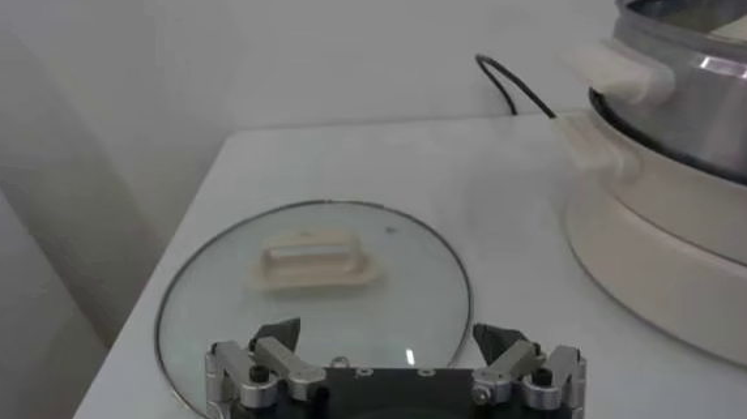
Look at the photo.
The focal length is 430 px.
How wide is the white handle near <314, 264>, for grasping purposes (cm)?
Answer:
5.0 cm
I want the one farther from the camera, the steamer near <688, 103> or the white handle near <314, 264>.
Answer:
The white handle
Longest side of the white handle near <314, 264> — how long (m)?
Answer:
0.096 m
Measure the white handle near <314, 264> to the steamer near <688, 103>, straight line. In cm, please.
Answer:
29.4 cm
